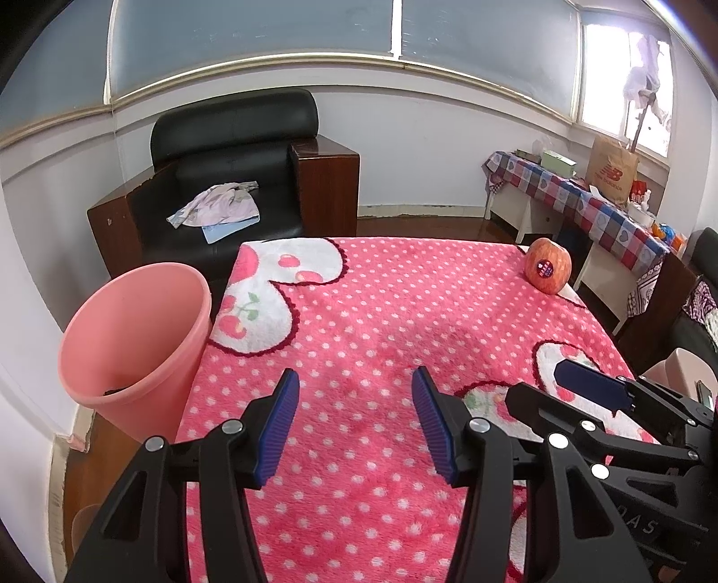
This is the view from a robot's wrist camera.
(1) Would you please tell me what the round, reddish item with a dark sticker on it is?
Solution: An apple
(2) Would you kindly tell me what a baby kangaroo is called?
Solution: A joey
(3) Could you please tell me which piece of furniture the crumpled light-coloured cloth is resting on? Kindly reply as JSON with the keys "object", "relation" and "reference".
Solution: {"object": "crumpled light-coloured cloth", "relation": "on", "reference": "black armchair"}
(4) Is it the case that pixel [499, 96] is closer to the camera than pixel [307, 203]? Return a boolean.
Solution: false
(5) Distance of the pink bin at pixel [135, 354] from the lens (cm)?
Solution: 31.1
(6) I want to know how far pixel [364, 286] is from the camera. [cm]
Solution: 33.4
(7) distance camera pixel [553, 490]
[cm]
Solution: 4.5
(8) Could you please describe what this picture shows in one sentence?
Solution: A black gripper reaches over a surface covered with a pink polka-dot cloth holding an apple, with a pink bin, a black armchair and a cluttered side table around it.
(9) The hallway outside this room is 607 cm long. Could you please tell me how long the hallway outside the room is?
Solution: The hallway outside the room is 607 cm long.
